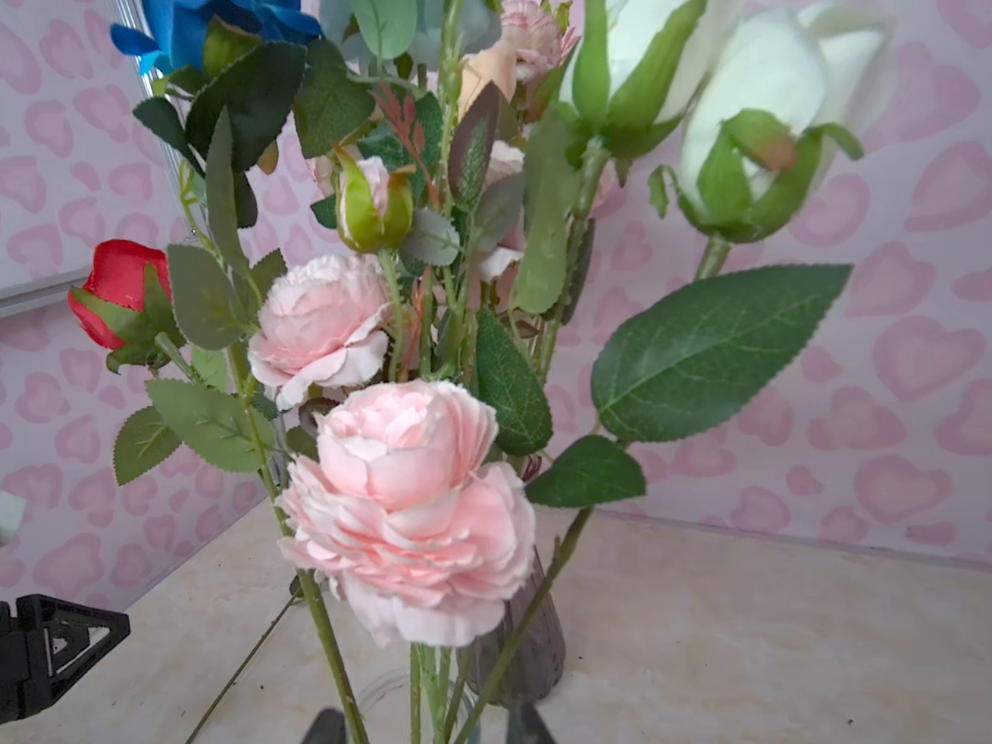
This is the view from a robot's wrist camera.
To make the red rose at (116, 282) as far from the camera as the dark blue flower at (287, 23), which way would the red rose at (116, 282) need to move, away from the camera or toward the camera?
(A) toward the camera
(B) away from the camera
(A) toward the camera
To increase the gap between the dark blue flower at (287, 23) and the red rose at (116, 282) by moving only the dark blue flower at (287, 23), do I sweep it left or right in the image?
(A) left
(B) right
(B) right
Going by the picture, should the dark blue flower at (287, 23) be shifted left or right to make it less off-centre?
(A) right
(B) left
(A) right
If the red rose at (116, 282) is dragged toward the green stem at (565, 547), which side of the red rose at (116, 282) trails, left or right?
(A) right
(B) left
(B) left
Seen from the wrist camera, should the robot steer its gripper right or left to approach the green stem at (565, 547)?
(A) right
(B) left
(A) right
